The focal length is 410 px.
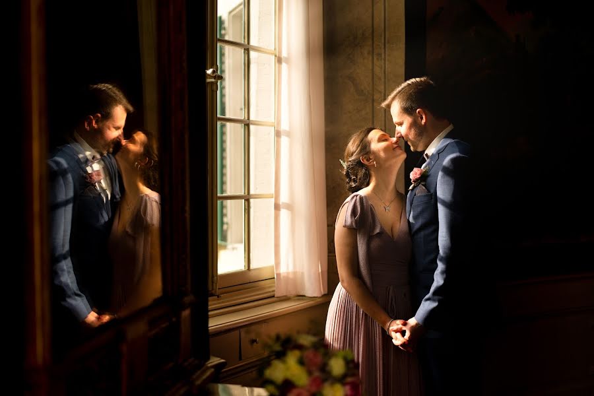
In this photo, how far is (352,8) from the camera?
8.52 feet

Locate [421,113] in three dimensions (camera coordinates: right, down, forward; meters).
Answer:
(0.59, -0.41, 1.97)

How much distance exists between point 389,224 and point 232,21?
159 centimetres

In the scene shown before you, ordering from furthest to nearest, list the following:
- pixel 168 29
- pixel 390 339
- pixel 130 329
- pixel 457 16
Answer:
pixel 457 16
pixel 390 339
pixel 168 29
pixel 130 329

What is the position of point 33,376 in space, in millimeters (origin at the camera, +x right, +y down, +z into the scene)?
(-469, 318, 737)

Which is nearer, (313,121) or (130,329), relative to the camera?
(130,329)

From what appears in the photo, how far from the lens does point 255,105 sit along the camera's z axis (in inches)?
96.4

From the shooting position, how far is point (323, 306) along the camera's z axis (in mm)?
2531

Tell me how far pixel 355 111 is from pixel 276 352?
1.81m

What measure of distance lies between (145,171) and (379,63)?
5.97 feet

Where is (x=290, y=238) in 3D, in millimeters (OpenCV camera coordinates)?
(-40, 234, 2381)

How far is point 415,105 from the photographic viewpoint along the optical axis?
1.98 m

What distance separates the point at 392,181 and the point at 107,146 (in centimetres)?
133

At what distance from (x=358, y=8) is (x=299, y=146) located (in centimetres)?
98

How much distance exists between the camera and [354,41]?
2594 millimetres

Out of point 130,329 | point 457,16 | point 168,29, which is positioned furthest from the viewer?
point 457,16

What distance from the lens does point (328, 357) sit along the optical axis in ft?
3.55

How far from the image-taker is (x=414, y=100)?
6.53ft

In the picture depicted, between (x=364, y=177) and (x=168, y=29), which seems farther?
(x=364, y=177)

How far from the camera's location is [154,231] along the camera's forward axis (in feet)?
3.90

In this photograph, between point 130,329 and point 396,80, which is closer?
point 130,329

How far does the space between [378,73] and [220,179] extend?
4.84 feet

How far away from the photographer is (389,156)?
6.40 ft
